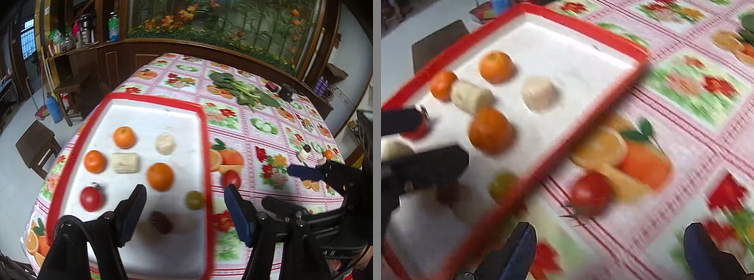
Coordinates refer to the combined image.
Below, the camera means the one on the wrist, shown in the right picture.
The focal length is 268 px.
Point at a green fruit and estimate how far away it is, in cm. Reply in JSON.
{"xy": [503, 185], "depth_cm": 18.4}
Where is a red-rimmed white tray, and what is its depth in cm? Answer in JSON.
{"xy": [566, 145], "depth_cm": 20.1}
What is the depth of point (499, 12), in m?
1.544
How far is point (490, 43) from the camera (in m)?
0.304
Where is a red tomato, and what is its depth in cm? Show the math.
Position in the image: (590, 193)
Endpoints: (574, 212), (607, 178)
Apparent size = √((607 - 574)² + (212 - 178)²) = 47 px
Physical size ≈ 3.2 cm
Depth = focal length · physical size / apparent size = 268 · 3.2 / 47 = 18.2 cm
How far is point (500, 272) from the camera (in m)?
0.080
